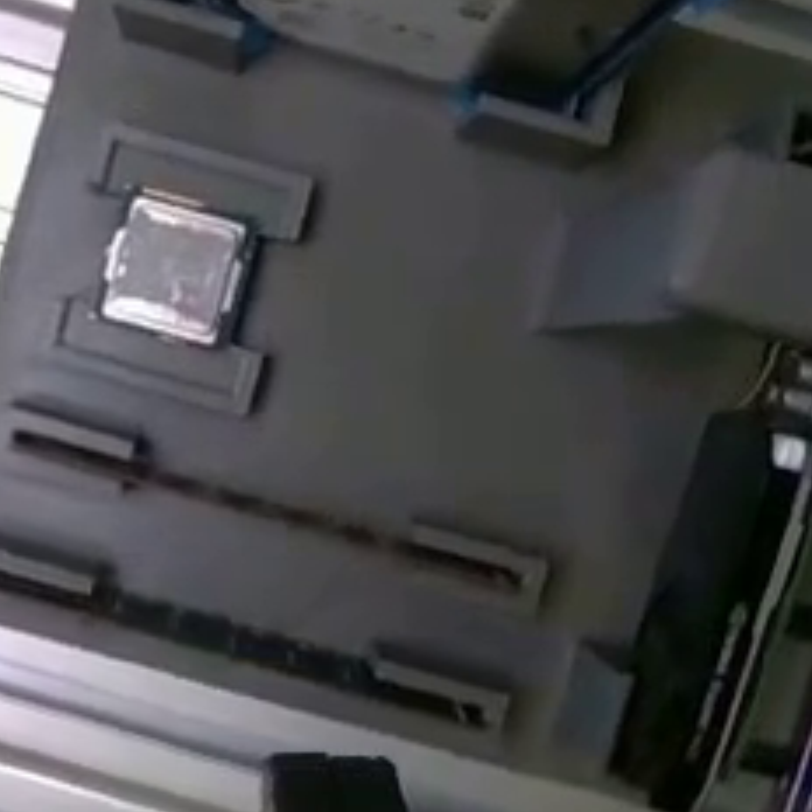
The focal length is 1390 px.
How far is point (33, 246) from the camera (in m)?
0.366
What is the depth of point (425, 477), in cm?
36.9
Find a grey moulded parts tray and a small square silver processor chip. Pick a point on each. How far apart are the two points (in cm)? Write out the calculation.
Grey moulded parts tray: at (288, 446), depth ≈ 36.8 cm
Small square silver processor chip: at (173, 253), depth ≈ 35.6 cm
Gap across the image ≈ 5.8 cm
Depth gap = 36.8 - 35.6 = 1.2 cm
Straight-line distance = √(gap across the image² + depth gap²) = √(5.8² + 1.2²) = 5.9 cm
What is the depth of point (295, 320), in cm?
36.8
